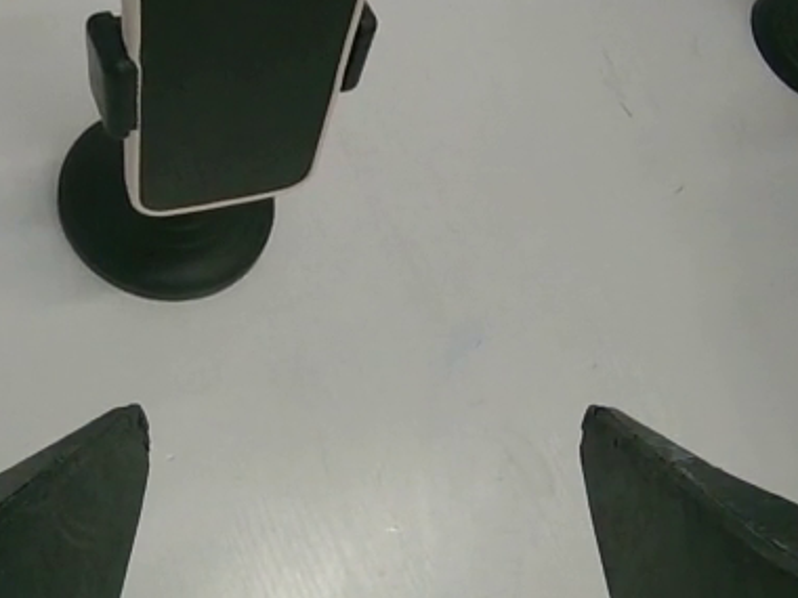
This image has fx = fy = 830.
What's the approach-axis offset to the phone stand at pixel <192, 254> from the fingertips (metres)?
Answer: About 0.215 m, forward only.
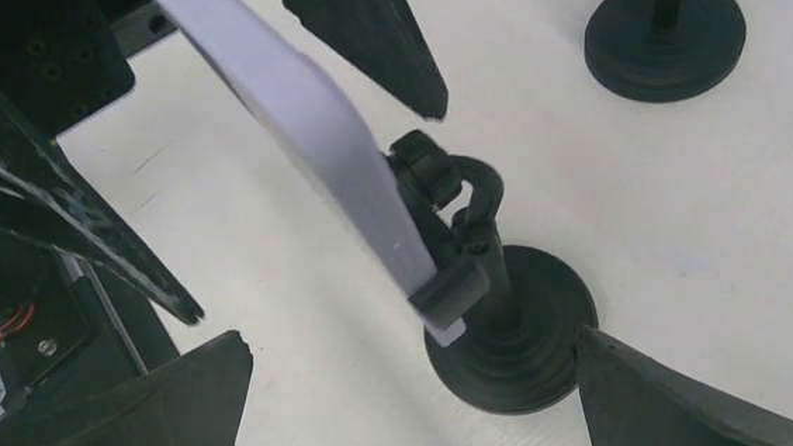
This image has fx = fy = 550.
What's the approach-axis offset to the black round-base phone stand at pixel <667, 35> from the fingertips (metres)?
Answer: About 0.307 m, forward only.
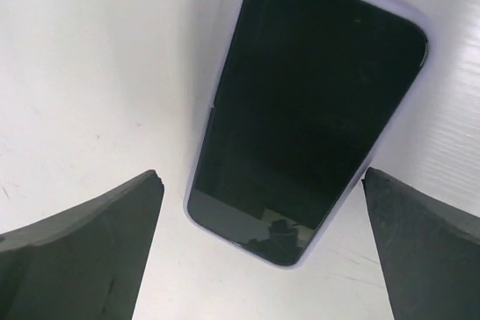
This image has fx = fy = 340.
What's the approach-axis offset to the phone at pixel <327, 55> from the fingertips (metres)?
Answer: About 0.029 m, forward only.
